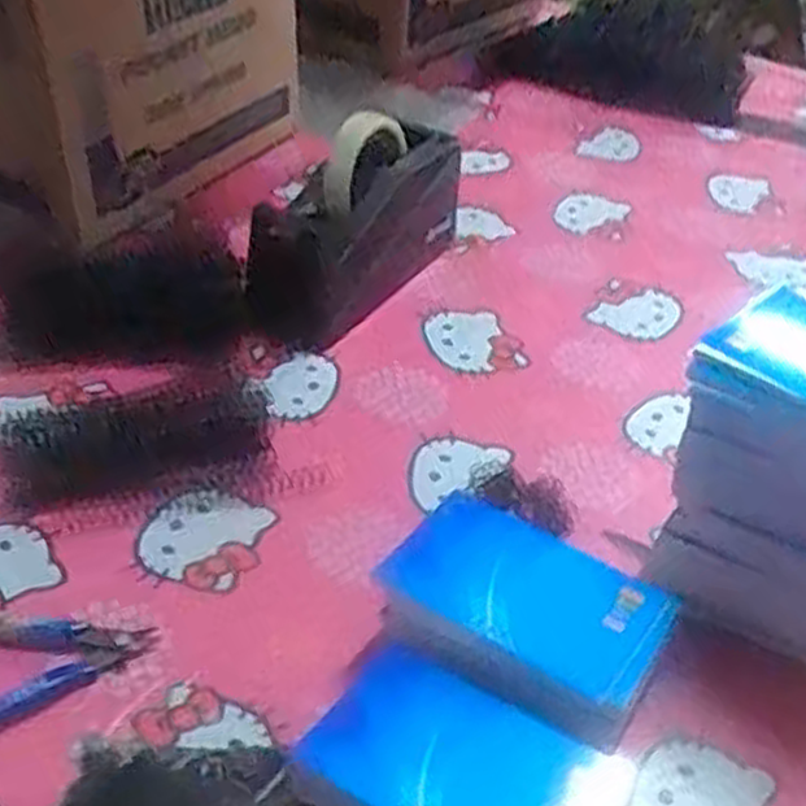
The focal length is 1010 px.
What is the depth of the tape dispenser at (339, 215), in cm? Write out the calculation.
Endpoints: (256, 326), (454, 136)
Actual span ≈ 20.8 cm
Span in the image = √((454 - 256)² + (326 - 136)²) = 274 px
Depth = focal length × actual span / span in the image = 1010 × 20.8 / 274 = 76.7 cm
